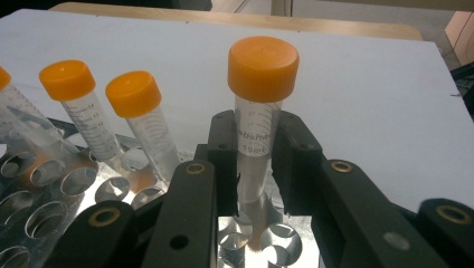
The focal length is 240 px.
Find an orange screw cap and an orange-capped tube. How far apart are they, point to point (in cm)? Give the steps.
Orange screw cap: pixel (132, 92), depth ~ 9.7 cm
Orange-capped tube: pixel (264, 58), depth ~ 6.2 cm
Offset across the image ~ 4.9 cm
Depth offset = 9.7 - 6.2 = 3.5 cm
Distance = sqrt(offset across the image**2 + depth offset**2) = sqrt(4.9**2 + 3.5**2) = 6.0 cm
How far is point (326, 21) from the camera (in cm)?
46.0
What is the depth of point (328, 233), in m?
0.069
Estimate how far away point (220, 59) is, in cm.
35.5
